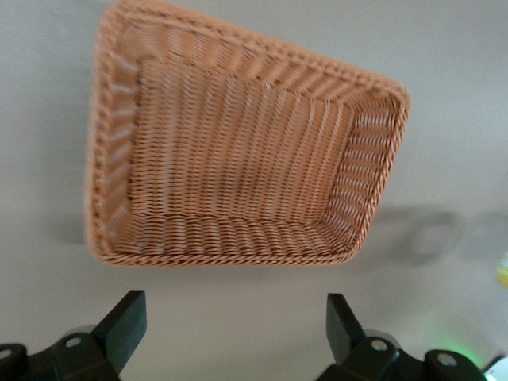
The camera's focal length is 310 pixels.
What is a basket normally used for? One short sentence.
A basket is normally used for holding or carrying things.
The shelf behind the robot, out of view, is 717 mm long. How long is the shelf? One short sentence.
The shelf is 717 mm long.
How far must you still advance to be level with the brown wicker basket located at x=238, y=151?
around 21.6 centimeters
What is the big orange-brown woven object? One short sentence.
It is a rectangular basket.
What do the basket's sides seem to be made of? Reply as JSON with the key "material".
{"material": "woven wicker"}
